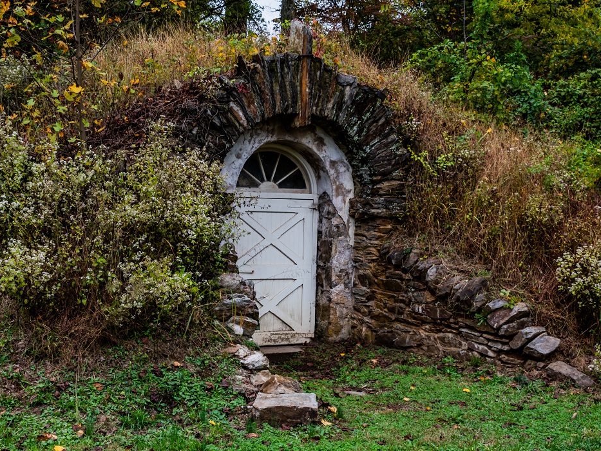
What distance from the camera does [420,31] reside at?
13226 mm

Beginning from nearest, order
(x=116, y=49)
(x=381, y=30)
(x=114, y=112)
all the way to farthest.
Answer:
(x=114, y=112) → (x=116, y=49) → (x=381, y=30)

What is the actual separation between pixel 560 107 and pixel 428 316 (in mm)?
6087

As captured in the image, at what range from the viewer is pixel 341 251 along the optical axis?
8021 millimetres

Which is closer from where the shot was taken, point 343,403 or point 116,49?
point 343,403

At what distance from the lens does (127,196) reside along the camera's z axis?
17.9ft

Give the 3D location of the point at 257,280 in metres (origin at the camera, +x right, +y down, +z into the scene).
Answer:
(-0.62, 0.79, 7.77)

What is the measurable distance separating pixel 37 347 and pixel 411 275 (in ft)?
15.2

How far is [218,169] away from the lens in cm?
624

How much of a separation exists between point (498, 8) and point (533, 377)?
8.72m

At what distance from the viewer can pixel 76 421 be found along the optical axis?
4.26 meters

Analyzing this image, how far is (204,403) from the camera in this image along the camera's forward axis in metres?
4.71

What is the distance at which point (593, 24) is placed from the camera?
12654 mm

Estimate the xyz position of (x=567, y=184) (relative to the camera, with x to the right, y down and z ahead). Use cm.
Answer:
(365, -56, 732)

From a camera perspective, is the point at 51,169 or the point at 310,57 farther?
the point at 310,57

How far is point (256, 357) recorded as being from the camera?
547 centimetres

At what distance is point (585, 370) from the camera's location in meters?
5.80

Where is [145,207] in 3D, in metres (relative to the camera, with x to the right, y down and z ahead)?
(-1.56, -0.18, 5.47)

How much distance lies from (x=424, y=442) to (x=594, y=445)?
4.33ft

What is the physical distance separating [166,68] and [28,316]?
3.92m

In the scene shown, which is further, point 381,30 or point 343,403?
point 381,30

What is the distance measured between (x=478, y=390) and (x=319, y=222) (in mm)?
3454

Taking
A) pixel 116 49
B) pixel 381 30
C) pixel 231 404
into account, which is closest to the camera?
pixel 231 404
